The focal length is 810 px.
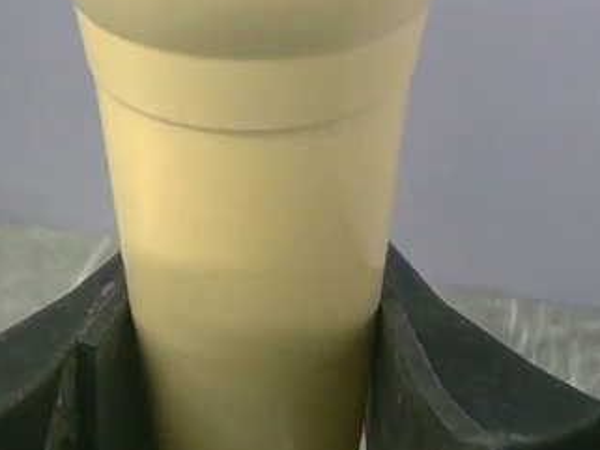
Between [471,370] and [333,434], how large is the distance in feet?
0.132

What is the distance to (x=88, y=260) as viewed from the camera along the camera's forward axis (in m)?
0.592

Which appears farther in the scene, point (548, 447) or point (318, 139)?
point (318, 139)

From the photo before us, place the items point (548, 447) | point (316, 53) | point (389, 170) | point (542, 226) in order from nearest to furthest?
1. point (548, 447)
2. point (316, 53)
3. point (389, 170)
4. point (542, 226)

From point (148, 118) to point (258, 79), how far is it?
1.3 cm

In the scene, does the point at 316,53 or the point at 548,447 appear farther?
the point at 316,53

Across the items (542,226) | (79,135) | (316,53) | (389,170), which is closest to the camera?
(316,53)

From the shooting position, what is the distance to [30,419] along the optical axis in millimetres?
72

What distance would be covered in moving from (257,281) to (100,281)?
3.2cm

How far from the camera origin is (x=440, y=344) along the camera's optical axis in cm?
9.2

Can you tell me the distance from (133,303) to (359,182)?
3.6 centimetres

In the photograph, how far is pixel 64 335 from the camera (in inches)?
3.74

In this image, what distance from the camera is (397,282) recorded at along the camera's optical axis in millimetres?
114

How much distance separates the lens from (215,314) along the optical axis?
0.098 m

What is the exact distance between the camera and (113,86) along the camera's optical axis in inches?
3.22

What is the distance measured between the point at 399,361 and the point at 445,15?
0.323 meters

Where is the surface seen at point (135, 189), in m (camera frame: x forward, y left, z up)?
(0.091, 0.019, 0.004)

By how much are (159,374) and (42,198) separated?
48.8 centimetres

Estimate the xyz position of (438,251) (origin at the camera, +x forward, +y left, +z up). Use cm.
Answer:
(58.6, -9.9, -1.8)

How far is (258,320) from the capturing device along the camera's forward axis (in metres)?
0.098

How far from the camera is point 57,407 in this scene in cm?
7.9

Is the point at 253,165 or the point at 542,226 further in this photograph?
the point at 542,226

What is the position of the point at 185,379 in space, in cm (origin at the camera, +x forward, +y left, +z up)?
(10.8, 1.5, -2.0)
